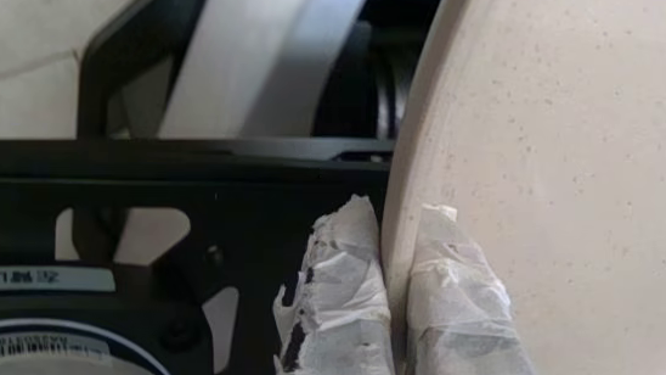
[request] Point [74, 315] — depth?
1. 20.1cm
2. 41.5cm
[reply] 1.
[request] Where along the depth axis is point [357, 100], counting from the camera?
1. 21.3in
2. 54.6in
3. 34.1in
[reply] 1.
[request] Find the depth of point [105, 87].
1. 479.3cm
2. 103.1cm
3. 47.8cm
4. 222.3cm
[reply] 3.
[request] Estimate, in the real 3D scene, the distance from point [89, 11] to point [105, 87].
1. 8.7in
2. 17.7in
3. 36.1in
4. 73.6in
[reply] 1.
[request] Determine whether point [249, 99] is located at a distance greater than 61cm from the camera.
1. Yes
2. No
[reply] 2.
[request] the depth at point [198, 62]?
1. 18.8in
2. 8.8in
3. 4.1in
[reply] 1.
